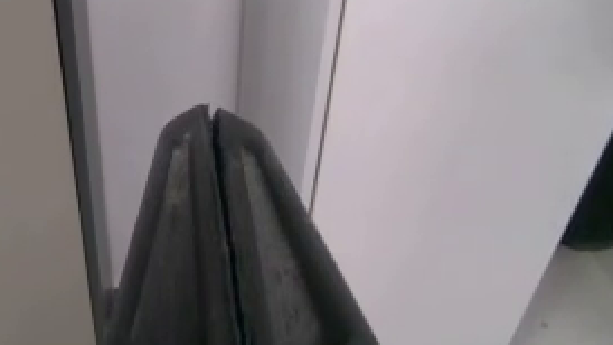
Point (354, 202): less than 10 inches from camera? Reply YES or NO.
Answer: NO
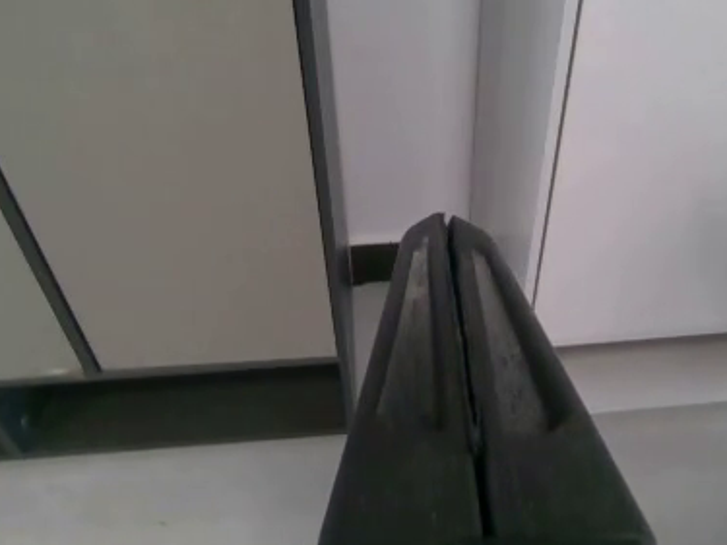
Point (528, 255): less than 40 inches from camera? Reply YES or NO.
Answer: YES
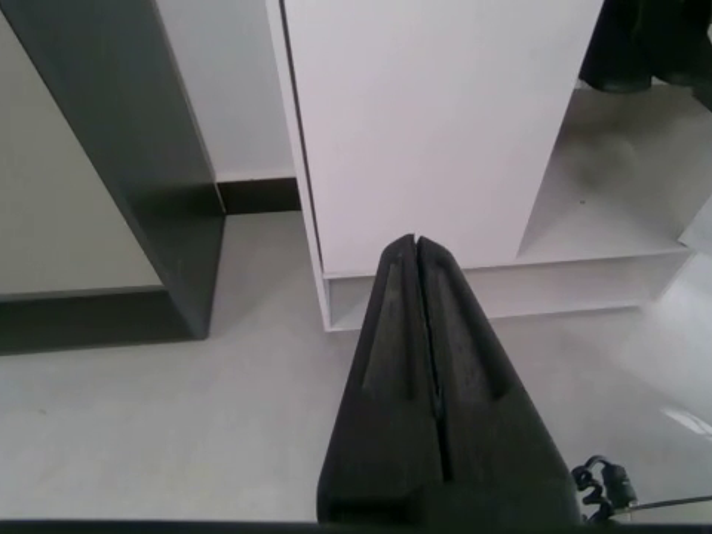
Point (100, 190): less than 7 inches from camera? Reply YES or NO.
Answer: NO
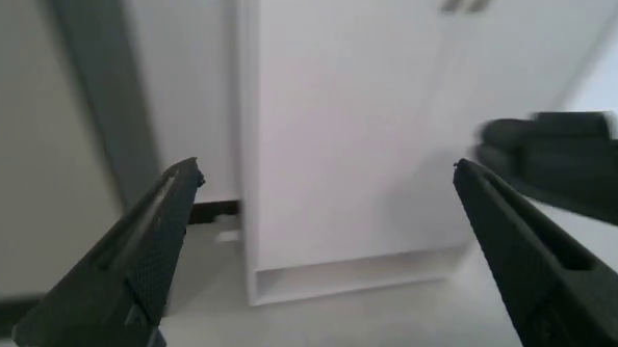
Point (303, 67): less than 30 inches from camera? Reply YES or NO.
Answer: YES
